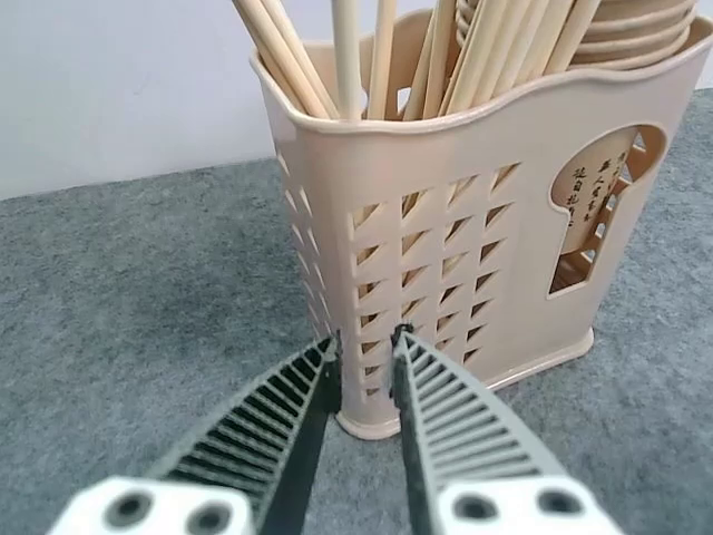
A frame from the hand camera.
Assess if point x=89, y=508 is at a larger distance from the camera than point x=15, y=33.
no
Which is closer to where the photo was taken from, point x=20, y=128 or point x=685, y=422? Tell me briefly.
Point x=685, y=422, by the look of it.
At what distance from the camera does point x=174, y=399 appear in centimetres? Tell me briefly.
About 25.6 cm.
Relative to the camera, is point x=518, y=101 farther off than point x=616, y=496?
no
